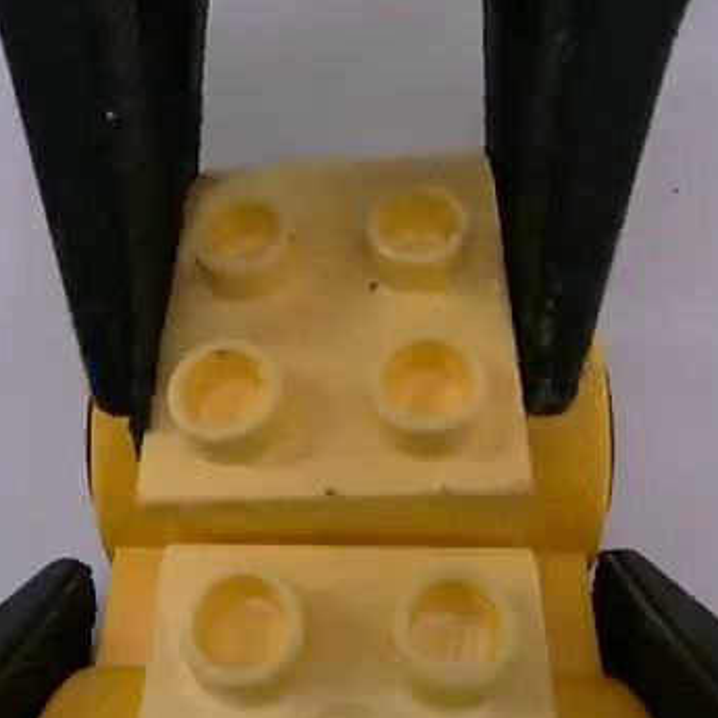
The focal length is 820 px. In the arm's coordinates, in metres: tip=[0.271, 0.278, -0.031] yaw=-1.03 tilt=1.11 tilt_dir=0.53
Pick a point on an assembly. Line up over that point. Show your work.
Assembly: pixel (336, 515)
Going straight down, the gripper lands at: (354, 604)
Error right in the picture ≈ -0.001 m
Error up in the picture ≈ -0.004 m
Picture right, in the arm's axes = (cos(yaw), sin(yaw)) = (cos(-1.03), sin(-1.03)) = (0.515, -0.857)
Picture up, in the arm's axes = (-sin(yaw), cos(yaw)) = (0.857, 0.515)
Move = error right × picture right + error up × picture up = -0.001 × (0.515, -0.857) + (-0.004) × (0.857, 0.515) = (-0.004, -0.001) m
Target = tip + move = (0.271, 0.278) + (-0.004, -0.001) = (0.267, 0.277) m
Length of the move = √((-0.004)² + (-0.001)²) = 0.004 m
Lined up before the move (within 0.02 m)? 0.004 < 0.02, so yes
